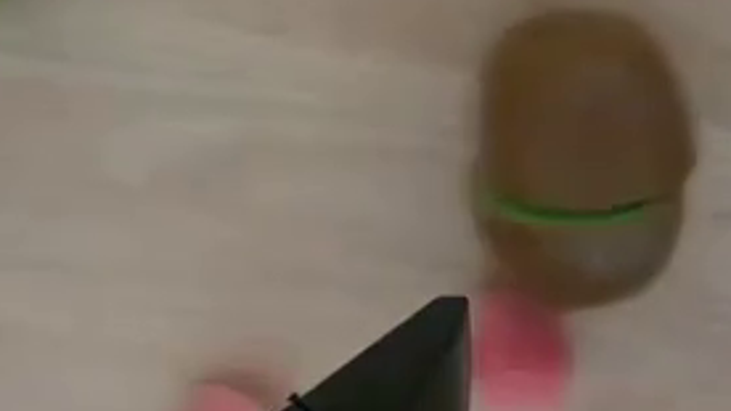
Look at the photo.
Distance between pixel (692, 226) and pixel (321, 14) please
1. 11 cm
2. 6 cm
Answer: 1.
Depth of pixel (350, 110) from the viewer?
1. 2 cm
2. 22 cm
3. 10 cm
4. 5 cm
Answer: 2.
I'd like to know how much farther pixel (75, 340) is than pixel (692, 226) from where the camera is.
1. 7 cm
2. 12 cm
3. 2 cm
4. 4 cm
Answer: 4.
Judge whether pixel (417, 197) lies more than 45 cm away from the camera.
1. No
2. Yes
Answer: 1.
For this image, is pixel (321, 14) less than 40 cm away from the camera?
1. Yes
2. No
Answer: 1.
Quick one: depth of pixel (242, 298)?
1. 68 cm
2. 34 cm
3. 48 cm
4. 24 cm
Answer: 4.
